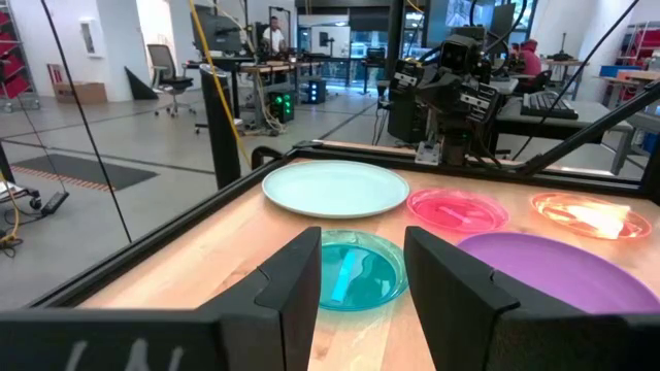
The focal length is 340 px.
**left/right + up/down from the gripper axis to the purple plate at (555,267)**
0.265 metres right; 0.176 metres down

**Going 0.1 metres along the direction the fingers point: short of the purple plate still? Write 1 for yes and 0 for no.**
1

